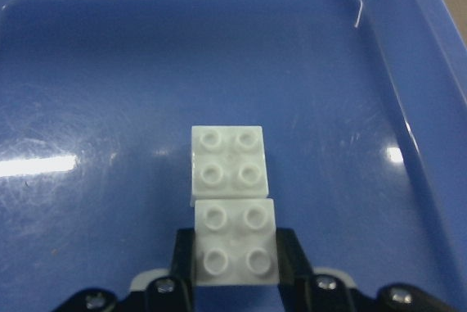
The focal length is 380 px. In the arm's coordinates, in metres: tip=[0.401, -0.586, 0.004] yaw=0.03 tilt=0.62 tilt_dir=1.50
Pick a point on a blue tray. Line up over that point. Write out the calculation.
Blue tray: at (95, 42)
Spot straight below the gripper: (235, 255)
Gap right in the image ≈ -0.074 m
Gap up in the image ≈ 0.114 m
Image right, in the arm's axes = (cos(yaw), sin(yaw)) = (cos(0.03), sin(0.03)) = (1.000, 0.030)
Image up, in the arm's axes = (-sin(yaw), cos(yaw)) = (-0.030, 1.000)
Move = gap right × image right + gap up × image up = -0.074 × (1.000, 0.030) + 0.114 × (-0.030, 1.000) = (-0.077, 0.112) m
Target = tip + move = (0.401, -0.586) + (-0.077, 0.112) = (0.324, -0.474) m
Length of the move = √((-0.077)² + 0.112²) = 0.136 m
Lined up before moving (within 0.02 m)? 0.136 ≥ 0.02, so no
